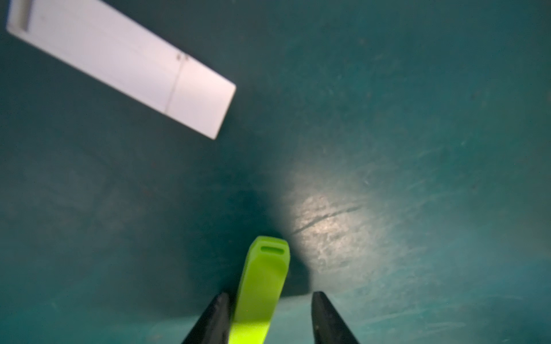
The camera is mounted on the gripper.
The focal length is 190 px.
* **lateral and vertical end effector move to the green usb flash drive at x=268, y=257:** 0.2 centimeters to the left and 2.5 centimeters up
